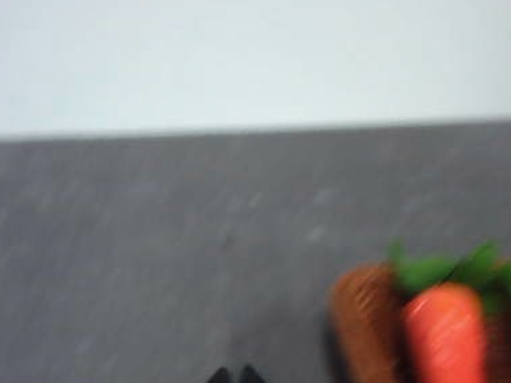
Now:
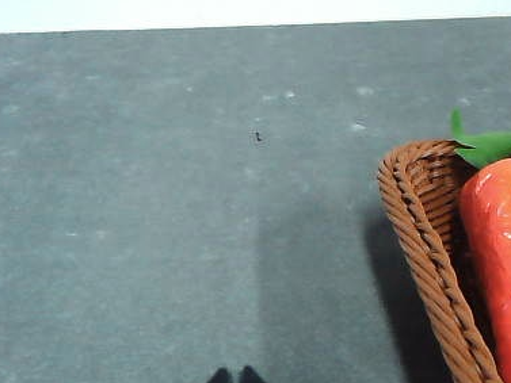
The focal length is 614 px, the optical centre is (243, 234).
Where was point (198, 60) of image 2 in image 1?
[171, 165]
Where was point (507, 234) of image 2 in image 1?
[440, 356]
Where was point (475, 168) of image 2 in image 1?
[413, 291]
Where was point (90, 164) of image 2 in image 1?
[74, 273]
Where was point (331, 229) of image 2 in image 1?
[294, 336]
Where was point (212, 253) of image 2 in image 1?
[188, 362]
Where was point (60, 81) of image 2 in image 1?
[43, 187]
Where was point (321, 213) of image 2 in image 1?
[285, 320]
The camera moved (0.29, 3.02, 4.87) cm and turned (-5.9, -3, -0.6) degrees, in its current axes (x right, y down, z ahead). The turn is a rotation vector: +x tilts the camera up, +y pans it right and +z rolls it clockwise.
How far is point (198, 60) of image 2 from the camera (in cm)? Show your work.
Match in image 1: (171, 165)
Lens distortion: small
Corrected for the turn = (171, 165) rotated by (5.9, 3, 0.6) degrees = (204, 100)
Disparity in y = 100 − 60 = 40 px
Pixels from centre = 100 − 234 = -134 px
Depth = (focal length × move down − pixels from centre × move ahead) ÷ disparity = (614 × 3.02 − (-134) × 4.87) ÷ 40 = (1854.28 − (-652.58)) ÷ 40 = 2506.86 ÷ 40 = 62.7 cm
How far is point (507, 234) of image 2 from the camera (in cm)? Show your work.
Match in image 1: (440, 356)
Lens distortion: small
Corrected for the turn = (440, 356) rotated by (5.9, 3, 0.6) degrees = (472, 295)
Disparity in y = 295 − 234 = 61 px
Pixels from centre = 295 − 234 = 61 px
Depth = (focal length × move down − pixels from centre × move ahead) ÷ disparity = (614 × 3.02 − 61 × 4.87) ÷ 61 = (1854.28 − 297.07) ÷ 61 = 1557.21 ÷ 61 = 25.5 cm
